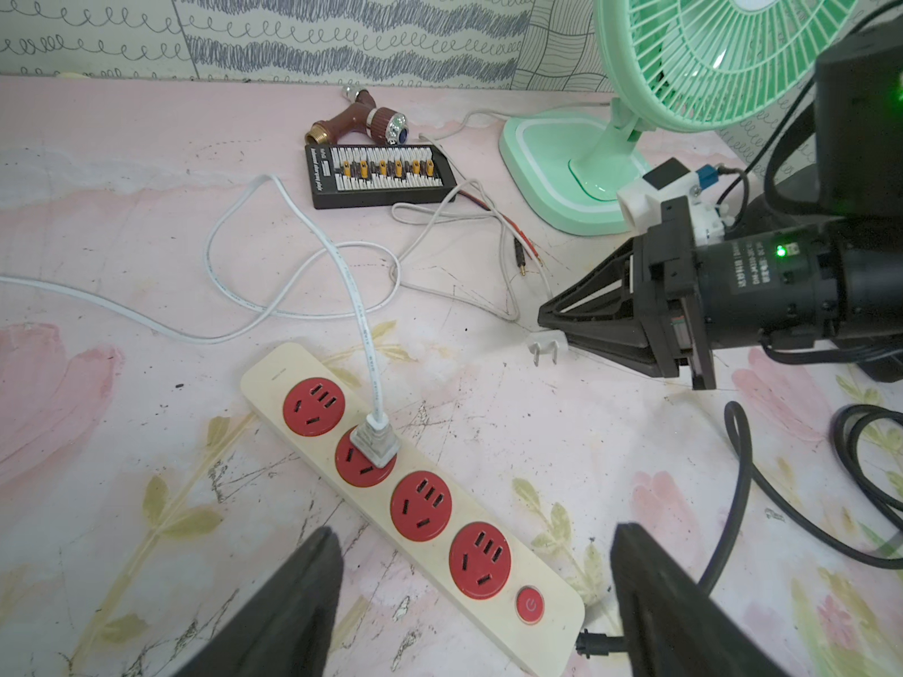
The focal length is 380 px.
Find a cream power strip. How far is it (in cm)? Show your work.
Location: (535, 632)
Edge pixels: (263, 357), (571, 652)
Apparent span = sqrt((571 - 263)**2 + (652 - 357)**2) = 426 px
Real span ~ 25.0 cm
Depth = focal length * real span / apparent span = 380 * 25.0 / 426 = 22.3 cm
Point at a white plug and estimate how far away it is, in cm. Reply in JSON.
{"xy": [375, 442], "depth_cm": 21.8}
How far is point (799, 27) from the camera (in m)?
0.294
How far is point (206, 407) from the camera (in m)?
0.258
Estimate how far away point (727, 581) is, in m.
0.278
